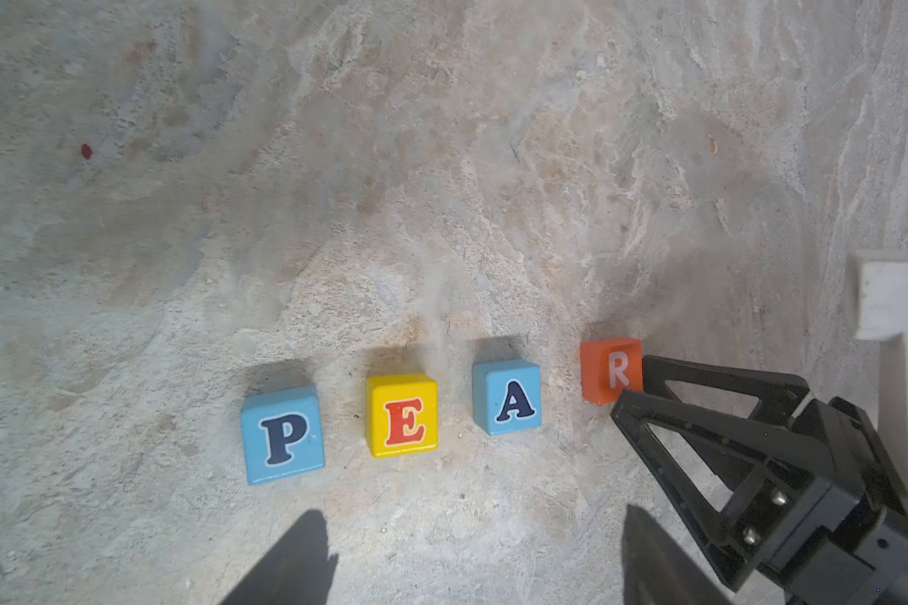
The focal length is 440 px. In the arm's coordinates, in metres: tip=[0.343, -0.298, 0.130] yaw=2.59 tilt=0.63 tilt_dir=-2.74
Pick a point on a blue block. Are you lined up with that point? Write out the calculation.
Blue block: pixel (282, 433)
Spot straight below the gripper: (389, 403)
Offset right in the image ≈ -0.041 m
Offset up in the image ≈ -0.006 m
Image right, in the arm's axes = (cos(yaw), sin(yaw)) = (cos(2.59), sin(2.59)) = (-0.852, 0.524)
Image up, in the arm's axes = (-sin(yaw), cos(yaw)) = (-0.524, -0.852)
Move = offset right × image right + offset up × image up = -0.041 × (-0.852, 0.524) + (-0.006) × (-0.524, -0.852) = (0.038, -0.016) m
Goal = tip + move = (0.343, -0.298) + (0.038, -0.016) = (0.381, -0.314) m
Distance to move = √(0.038² + (-0.016)²) = 0.041 m
Lined up (within 0.02 m)? 0.041 ≥ 0.02, so no
